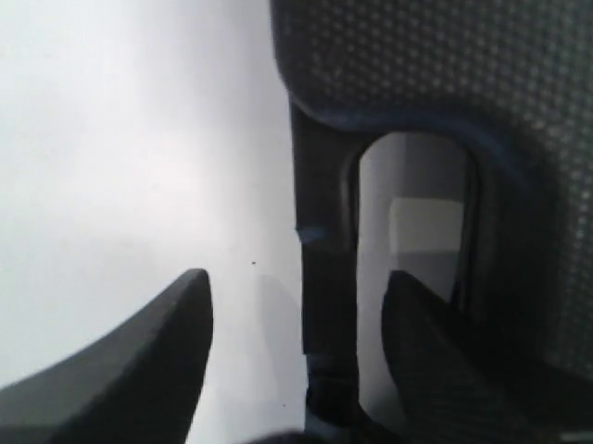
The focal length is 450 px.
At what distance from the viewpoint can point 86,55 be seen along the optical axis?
0.474 feet

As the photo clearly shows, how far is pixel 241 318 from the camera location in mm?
168

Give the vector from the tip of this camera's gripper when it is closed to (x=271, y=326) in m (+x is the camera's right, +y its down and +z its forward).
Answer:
(-0.010, 0.013, 0.046)

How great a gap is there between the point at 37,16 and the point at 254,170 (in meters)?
0.083

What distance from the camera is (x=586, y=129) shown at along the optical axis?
6.6 cm

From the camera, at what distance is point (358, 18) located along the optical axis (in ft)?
0.227

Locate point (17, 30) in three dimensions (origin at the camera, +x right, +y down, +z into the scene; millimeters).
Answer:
(-89, -55, 147)

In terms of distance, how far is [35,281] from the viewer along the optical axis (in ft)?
0.607

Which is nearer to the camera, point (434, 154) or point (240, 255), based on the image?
point (434, 154)

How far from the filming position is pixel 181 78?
5.52 inches

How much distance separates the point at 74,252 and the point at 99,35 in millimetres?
81

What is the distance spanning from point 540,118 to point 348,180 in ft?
0.127

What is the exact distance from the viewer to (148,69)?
142 millimetres

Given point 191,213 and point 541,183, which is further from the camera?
point 191,213

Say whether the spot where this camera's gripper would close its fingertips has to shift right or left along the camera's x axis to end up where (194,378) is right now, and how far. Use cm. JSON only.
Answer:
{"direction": "left", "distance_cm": 2.5}

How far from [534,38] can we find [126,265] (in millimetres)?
151

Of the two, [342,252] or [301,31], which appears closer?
[301,31]

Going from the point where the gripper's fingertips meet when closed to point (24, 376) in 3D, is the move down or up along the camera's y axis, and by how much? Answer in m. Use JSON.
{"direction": "down", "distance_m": 0.047}

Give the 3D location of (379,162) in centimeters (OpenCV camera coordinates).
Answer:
(2.5, -1.1, 13.3)

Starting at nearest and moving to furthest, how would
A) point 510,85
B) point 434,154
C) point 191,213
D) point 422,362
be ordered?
point 510,85
point 422,362
point 434,154
point 191,213

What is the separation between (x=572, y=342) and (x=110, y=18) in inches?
5.61

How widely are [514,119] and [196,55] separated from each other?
3.82 inches

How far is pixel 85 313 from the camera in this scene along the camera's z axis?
185 mm

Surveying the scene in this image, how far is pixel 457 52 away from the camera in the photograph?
0.067 m

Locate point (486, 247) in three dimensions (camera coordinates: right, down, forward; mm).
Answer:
(35, 8, 84)

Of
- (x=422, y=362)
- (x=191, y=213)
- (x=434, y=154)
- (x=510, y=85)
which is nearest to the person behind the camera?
(x=510, y=85)

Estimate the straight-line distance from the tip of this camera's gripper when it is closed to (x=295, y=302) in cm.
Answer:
4.0
